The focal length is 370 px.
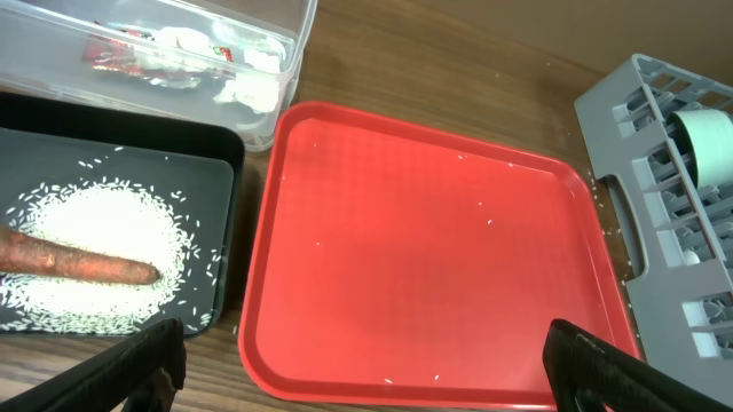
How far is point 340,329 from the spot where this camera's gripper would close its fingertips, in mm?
240

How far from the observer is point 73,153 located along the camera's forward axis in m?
0.321

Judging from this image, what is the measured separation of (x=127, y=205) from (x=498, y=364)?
0.366 m

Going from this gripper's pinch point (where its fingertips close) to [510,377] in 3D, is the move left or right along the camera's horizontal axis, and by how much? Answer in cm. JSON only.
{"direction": "right", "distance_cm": 13.6}

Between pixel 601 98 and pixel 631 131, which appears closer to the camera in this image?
pixel 631 131

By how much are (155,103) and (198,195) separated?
0.110 meters

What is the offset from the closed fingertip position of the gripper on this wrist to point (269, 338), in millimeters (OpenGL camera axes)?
(-79, -73, -207)

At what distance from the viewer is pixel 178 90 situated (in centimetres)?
37.4

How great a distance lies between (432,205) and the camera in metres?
0.413

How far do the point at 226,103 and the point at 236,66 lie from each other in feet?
0.238

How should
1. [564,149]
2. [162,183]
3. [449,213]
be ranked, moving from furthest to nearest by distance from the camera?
[564,149] > [449,213] > [162,183]

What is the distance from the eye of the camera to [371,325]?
33.2cm

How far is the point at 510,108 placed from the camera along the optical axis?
54.3cm

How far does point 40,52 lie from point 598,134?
0.663 m

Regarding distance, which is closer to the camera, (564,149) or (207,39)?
(207,39)

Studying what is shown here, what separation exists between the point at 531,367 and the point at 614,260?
207 mm

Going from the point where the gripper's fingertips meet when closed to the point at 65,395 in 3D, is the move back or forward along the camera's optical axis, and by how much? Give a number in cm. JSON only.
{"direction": "back", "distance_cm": 3.6}

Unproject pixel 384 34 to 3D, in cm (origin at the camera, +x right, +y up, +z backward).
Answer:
(2.4, 24.8, -53.2)

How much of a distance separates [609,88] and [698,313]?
1.067 feet

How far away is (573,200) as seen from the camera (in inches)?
19.18

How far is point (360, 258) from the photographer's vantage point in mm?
358

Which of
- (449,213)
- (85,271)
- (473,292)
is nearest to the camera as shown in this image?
(85,271)

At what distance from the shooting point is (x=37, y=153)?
31.2 centimetres

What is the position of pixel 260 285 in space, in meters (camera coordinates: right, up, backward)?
(-0.091, -0.067, -0.316)

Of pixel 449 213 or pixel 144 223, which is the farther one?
pixel 449 213

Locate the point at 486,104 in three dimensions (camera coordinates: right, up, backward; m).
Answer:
(0.169, 0.147, -0.529)

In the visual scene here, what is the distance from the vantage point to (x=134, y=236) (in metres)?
0.306
